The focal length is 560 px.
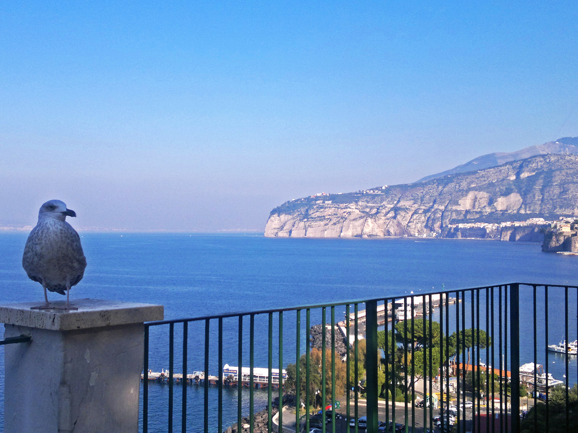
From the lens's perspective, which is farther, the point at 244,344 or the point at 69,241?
the point at 244,344

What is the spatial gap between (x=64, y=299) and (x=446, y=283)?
79.9 meters

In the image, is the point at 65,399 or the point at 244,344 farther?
the point at 244,344

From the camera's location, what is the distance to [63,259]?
6.04ft

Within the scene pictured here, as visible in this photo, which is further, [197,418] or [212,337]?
[212,337]

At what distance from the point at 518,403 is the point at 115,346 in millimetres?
3199

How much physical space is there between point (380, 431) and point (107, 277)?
184 feet

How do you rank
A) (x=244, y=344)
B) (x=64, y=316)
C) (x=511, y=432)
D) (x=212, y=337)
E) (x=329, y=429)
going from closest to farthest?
(x=64, y=316)
(x=511, y=432)
(x=329, y=429)
(x=244, y=344)
(x=212, y=337)

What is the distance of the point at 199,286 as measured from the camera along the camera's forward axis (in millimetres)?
70670

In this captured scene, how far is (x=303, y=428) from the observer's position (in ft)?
101

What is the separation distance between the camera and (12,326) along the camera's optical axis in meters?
1.77

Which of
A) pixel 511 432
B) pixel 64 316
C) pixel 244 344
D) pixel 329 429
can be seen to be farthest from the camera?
pixel 244 344

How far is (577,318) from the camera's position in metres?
4.21

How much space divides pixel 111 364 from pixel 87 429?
21 centimetres

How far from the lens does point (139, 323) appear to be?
1.88 metres

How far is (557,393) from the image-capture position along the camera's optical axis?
18.7 metres

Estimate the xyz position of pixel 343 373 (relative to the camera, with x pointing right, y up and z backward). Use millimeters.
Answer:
(3812, -11019, -39170)

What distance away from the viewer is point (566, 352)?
3489 mm

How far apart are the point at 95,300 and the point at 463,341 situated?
2.34 meters

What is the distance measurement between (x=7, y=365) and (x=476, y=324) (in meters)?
2.80

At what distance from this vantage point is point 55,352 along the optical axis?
1673 mm

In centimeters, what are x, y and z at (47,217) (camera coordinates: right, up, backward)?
(-83, -1, -186)

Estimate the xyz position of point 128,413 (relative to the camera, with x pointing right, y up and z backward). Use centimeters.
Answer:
(-55, -68, -187)
